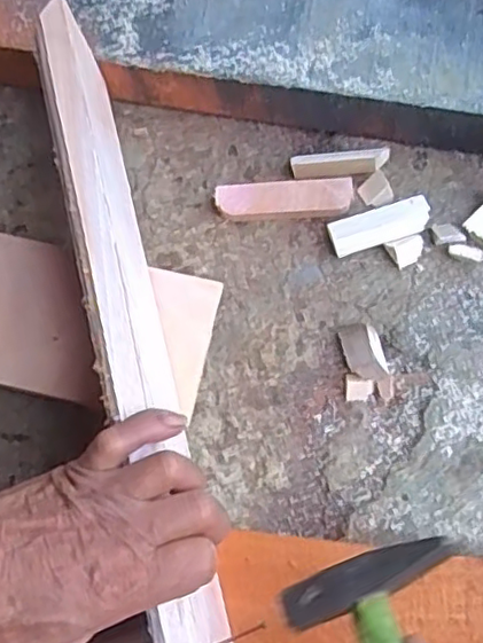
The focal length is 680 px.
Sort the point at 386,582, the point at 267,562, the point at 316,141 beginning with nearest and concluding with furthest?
1. the point at 386,582
2. the point at 267,562
3. the point at 316,141

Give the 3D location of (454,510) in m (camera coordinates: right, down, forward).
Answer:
(0.152, 0.134, 0.487)

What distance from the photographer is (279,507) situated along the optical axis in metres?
0.51

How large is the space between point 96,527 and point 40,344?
201mm

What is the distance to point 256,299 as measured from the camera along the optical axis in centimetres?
54.3

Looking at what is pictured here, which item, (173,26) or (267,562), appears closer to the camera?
(267,562)

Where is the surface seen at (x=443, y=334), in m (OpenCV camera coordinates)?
(0.156, 0.010, 0.520)

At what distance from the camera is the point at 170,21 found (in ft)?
1.79

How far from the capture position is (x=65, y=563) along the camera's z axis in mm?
333

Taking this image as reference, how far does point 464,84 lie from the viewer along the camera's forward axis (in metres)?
0.51

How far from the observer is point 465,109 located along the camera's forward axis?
499mm

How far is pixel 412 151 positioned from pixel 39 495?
15.42 inches

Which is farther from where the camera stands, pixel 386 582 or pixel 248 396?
pixel 248 396

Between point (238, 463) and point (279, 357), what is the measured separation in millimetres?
85

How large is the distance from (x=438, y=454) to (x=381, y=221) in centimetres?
18.2

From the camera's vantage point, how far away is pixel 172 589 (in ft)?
1.12

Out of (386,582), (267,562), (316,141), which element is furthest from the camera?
(316,141)

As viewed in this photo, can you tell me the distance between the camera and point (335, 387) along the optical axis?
0.53m

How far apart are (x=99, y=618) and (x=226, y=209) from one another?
321 mm

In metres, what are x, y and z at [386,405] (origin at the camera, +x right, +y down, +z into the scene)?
(0.110, 0.063, 0.519)

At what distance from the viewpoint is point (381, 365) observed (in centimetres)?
50.9

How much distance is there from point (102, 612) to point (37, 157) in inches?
15.65

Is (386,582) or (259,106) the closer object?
(386,582)
